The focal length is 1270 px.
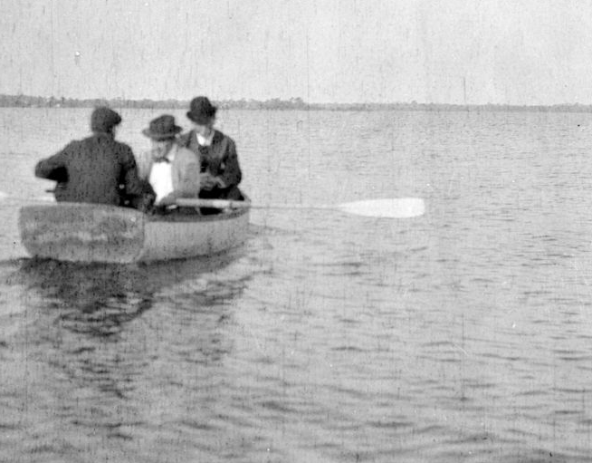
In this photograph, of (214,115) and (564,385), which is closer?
(564,385)

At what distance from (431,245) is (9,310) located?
9.15m

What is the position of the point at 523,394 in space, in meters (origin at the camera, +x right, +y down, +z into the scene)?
(1.64, 1.17, 9.34)

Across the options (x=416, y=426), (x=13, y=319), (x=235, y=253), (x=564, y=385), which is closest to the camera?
(x=416, y=426)

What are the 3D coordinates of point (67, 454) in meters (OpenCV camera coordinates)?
(-1.30, 1.27, 7.22)

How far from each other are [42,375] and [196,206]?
743 cm

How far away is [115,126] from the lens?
47.0 ft

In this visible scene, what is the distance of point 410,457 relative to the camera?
750 centimetres

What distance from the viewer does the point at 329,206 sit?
1841 cm

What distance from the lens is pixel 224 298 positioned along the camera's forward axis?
13.6m

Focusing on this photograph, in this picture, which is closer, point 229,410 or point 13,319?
point 229,410

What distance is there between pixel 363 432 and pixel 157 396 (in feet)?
5.12

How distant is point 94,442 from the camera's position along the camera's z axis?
7.46 m

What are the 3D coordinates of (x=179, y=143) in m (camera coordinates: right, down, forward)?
(-1.51, -1.14, 16.34)

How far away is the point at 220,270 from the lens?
1583 cm

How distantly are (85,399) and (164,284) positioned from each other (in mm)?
5683

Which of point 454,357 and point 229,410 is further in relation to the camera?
point 454,357

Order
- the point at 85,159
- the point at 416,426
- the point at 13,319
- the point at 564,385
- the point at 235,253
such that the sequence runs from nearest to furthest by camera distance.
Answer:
the point at 416,426 < the point at 564,385 < the point at 13,319 < the point at 85,159 < the point at 235,253

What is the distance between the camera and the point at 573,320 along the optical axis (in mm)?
13032

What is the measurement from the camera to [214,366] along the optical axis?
9.84 meters

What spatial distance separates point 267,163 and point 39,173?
31.9 m

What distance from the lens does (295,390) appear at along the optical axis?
9.11 meters

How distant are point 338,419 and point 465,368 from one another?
2.21 metres
